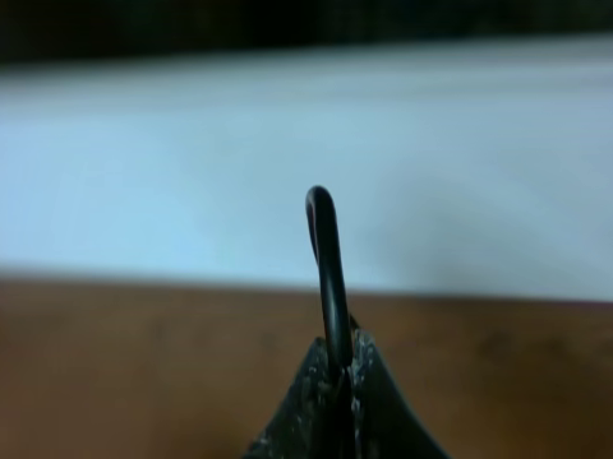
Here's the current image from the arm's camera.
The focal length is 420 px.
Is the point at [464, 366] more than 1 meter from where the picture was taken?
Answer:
No
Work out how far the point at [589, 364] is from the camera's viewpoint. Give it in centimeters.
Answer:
The depth is 54.4 centimeters.
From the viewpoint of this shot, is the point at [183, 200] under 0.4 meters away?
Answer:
No
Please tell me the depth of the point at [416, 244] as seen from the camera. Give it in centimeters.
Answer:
Depth: 58.6 centimeters.
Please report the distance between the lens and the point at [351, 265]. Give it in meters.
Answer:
The depth is 0.643 meters.
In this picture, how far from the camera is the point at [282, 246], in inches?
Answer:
Estimated at 25.2 inches.
